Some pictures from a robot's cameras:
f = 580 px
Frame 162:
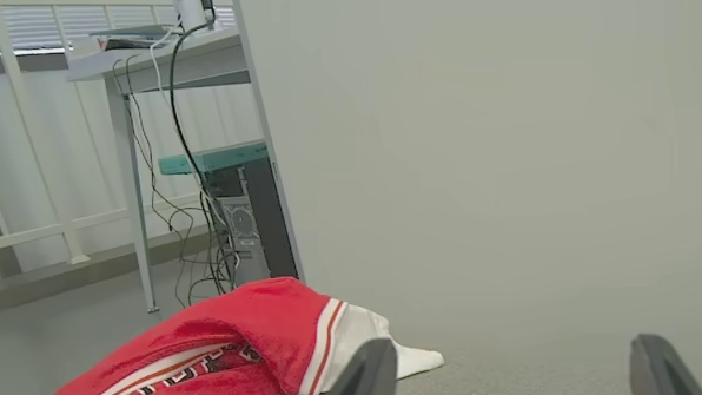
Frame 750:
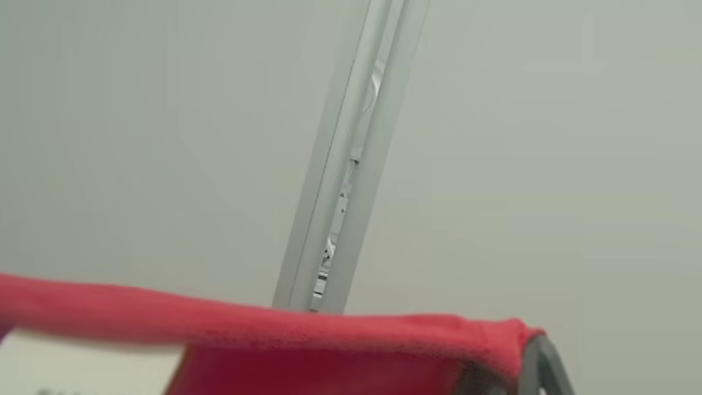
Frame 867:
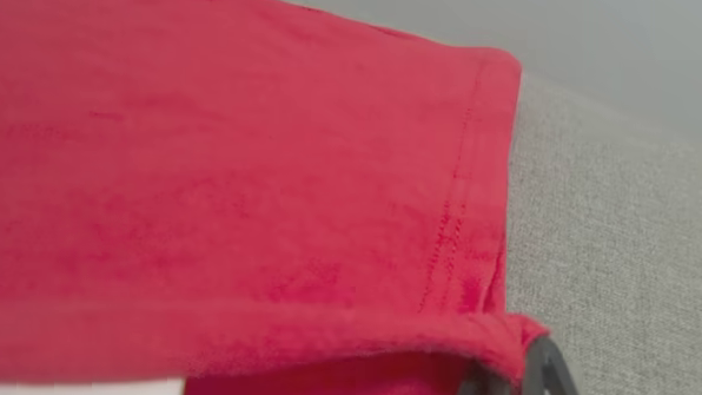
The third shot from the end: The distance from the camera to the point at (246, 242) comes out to 2.044 m.
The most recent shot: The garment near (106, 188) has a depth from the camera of 0.142 m.
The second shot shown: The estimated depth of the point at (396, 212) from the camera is 0.642 m.
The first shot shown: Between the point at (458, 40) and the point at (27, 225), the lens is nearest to the point at (458, 40).
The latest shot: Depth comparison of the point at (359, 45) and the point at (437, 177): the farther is the point at (359, 45).
